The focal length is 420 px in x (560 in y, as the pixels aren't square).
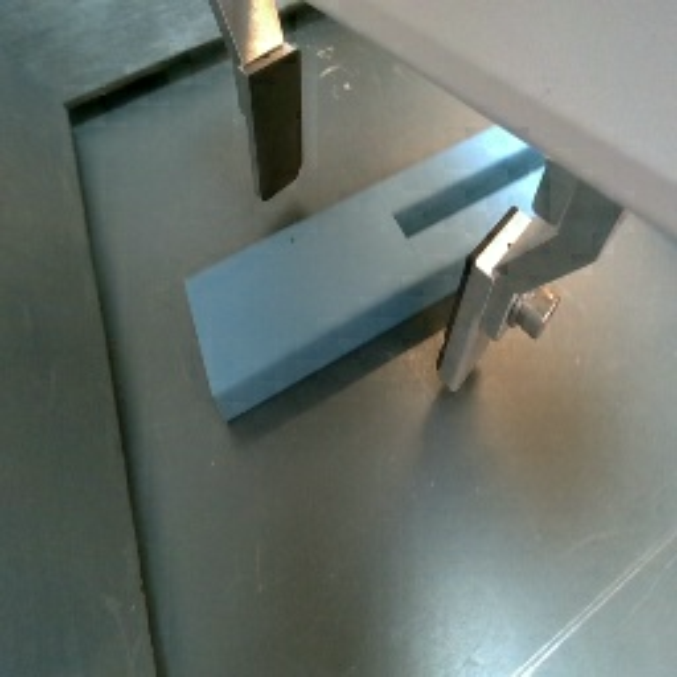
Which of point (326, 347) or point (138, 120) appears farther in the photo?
point (138, 120)

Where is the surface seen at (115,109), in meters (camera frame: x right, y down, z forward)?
(-0.115, -0.093, 0.220)

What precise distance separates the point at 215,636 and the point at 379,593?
0.044m

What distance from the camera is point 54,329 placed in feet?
0.432

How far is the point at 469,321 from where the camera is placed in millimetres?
119

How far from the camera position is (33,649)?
8.6 cm

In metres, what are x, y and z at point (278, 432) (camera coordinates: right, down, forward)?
(-0.017, 0.022, 0.133)

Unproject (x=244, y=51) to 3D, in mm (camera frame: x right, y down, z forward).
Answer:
(-30, -75, 141)

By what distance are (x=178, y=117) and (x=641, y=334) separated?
0.706 feet

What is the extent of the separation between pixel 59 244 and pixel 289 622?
131 millimetres

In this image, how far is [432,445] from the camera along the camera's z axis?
128 millimetres

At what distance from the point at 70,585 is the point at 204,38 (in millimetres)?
210

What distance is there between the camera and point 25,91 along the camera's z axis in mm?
191

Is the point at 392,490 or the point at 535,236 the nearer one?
the point at 535,236

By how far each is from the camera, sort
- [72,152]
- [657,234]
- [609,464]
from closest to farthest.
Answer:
[609,464]
[657,234]
[72,152]

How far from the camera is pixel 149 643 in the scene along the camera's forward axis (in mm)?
103

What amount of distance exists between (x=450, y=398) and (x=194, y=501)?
0.084m

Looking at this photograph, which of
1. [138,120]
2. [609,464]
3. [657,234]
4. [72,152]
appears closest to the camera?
[609,464]

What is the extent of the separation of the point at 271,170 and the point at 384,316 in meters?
0.067

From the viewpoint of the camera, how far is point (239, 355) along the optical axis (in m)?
0.129

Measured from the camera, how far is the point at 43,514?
0.331 ft

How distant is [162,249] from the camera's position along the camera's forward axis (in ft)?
0.564

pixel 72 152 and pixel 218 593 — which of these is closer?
pixel 218 593
